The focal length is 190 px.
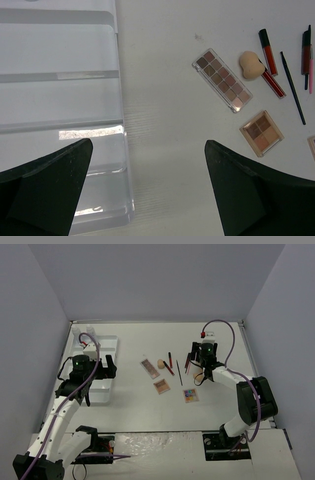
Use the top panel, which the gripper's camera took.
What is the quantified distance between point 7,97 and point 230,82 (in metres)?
0.39

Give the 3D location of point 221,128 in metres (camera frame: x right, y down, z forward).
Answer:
(0.123, 0.013, 0.360)

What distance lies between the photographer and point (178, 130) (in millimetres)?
344

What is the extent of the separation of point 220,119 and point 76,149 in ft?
0.97

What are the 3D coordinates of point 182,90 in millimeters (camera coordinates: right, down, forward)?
(51, -57, 357)

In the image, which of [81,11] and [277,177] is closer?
[277,177]

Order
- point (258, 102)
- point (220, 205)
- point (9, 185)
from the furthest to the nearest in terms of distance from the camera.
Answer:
point (258, 102) > point (220, 205) > point (9, 185)

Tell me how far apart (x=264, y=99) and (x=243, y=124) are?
0.07 metres

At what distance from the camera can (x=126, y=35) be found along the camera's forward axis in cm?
35.2

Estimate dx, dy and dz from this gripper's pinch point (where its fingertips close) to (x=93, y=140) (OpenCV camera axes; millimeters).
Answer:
(-96, 15, 162)

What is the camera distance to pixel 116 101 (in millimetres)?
328

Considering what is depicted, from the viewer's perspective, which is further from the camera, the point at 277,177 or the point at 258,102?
the point at 258,102

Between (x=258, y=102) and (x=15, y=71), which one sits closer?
(x=15, y=71)

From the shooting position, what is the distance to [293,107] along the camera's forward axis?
1.305 feet

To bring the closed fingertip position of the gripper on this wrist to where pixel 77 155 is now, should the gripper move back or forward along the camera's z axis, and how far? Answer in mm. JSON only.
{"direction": "back", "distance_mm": 25}

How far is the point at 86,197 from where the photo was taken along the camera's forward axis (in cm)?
29.7

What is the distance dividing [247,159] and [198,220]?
0.27 m

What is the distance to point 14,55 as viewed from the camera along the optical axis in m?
0.31

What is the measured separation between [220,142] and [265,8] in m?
0.32

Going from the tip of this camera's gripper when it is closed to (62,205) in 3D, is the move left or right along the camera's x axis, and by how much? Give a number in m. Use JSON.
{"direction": "left", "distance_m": 0.045}

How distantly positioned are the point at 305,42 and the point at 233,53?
180mm

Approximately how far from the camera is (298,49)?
1.385 feet

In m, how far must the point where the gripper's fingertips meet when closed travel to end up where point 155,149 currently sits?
0.18

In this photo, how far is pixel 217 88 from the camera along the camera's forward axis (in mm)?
368

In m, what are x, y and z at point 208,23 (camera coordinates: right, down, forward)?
(0.109, -0.200, 0.389)

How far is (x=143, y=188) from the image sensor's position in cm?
31.8

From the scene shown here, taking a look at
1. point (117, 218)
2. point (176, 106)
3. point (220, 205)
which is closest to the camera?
point (220, 205)
